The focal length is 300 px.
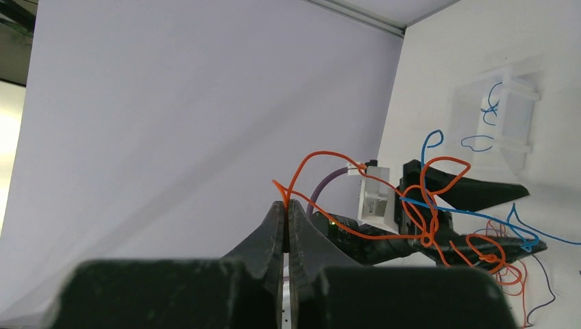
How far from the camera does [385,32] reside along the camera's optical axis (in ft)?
3.049

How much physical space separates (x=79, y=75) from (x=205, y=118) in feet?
1.018

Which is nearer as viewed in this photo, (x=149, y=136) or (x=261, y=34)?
(x=149, y=136)

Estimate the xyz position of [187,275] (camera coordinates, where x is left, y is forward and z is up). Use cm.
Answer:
(1.1, 3.2, -1.2)

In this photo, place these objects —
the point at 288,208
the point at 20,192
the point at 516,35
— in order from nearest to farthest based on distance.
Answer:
the point at 288,208 < the point at 516,35 < the point at 20,192

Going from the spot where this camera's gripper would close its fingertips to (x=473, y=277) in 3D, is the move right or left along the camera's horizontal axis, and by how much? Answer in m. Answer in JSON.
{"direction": "right", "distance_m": 0.021}

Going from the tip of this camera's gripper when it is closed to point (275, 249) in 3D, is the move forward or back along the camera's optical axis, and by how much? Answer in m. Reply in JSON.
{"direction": "back", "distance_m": 0.066}

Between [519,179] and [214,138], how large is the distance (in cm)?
68.7

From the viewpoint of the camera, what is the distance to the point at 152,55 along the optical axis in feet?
2.462

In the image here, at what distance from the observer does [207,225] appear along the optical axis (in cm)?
83.9

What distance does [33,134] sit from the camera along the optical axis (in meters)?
0.699

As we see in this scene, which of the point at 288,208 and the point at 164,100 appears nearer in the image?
the point at 288,208

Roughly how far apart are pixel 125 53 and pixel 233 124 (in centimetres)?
31.7

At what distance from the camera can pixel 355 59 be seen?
0.910 meters

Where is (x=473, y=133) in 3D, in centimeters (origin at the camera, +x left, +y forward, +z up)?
(-36.2, 58.3, 6.7)

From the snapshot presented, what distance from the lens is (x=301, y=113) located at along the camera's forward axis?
2.890 feet

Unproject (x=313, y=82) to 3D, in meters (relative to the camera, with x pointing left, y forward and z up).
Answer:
(-0.068, 0.881, 0.252)

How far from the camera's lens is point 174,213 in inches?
31.87

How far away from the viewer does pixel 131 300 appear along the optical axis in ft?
0.099

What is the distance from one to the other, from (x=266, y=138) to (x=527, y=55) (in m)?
0.607

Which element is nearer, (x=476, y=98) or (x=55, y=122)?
(x=476, y=98)

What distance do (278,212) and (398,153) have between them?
75.5 centimetres

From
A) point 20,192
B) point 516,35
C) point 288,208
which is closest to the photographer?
point 288,208

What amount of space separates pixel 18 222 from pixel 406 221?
2.890ft

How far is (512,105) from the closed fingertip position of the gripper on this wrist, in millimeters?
495

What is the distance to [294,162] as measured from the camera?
0.891m

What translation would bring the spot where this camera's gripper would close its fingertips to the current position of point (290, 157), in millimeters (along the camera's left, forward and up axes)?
(-1, 737, 47)
